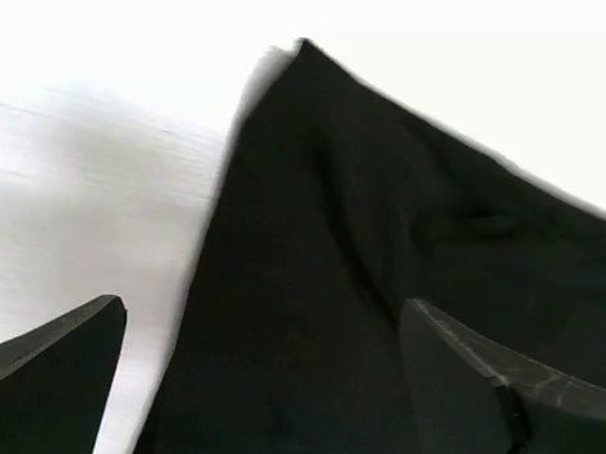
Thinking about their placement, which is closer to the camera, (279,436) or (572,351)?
(279,436)

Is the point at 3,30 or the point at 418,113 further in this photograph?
the point at 418,113

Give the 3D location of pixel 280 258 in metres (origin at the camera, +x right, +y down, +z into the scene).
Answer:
(-0.012, 0.017, 0.272)

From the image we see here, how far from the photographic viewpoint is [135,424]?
28.1 cm

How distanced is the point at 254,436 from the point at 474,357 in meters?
0.241

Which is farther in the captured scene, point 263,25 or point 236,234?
point 236,234

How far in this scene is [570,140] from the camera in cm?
30.1

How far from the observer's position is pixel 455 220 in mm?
296

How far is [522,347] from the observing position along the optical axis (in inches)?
13.59

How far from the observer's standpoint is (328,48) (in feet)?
0.800

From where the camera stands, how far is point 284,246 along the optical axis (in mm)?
271

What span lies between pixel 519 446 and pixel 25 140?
22.3 cm

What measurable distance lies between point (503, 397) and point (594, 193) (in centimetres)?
28.3

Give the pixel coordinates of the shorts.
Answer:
(326, 194)

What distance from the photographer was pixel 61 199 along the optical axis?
23.2 centimetres

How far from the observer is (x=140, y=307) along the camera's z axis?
0.260 metres

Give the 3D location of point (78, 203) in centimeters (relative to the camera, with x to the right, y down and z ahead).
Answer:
(-10.6, -1.1, 23.5)

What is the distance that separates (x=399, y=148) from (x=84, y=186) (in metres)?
0.158
